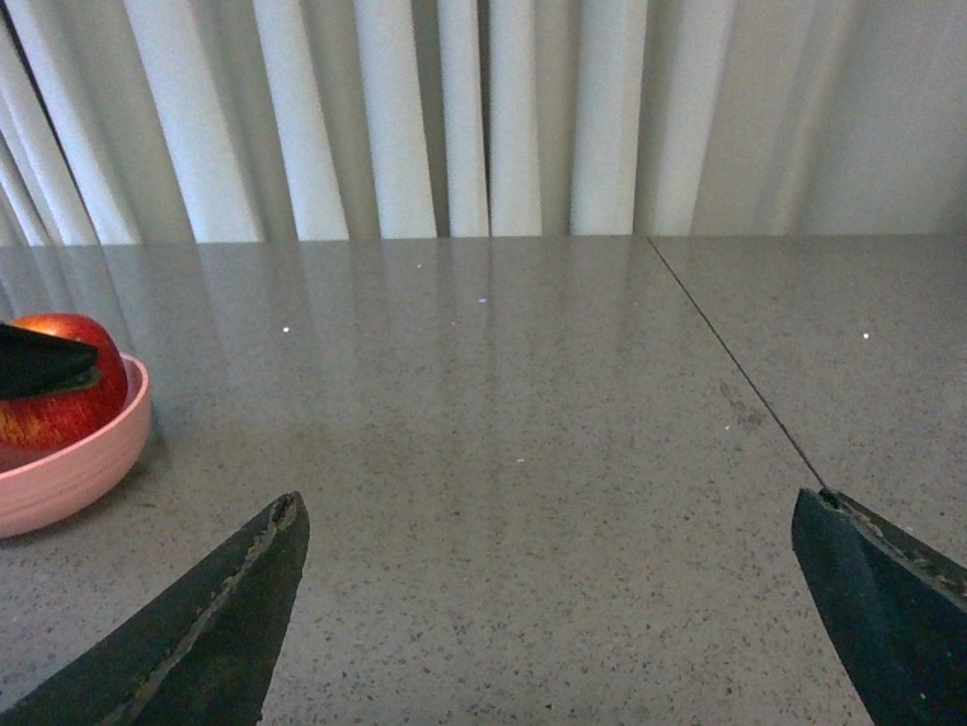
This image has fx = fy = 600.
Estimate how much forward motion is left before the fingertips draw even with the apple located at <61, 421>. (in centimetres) 18.1 centimetres
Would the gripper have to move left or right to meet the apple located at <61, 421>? left
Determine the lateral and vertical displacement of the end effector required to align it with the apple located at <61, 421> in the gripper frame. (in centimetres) 23.0 centimetres to the left, then 11.0 centimetres down
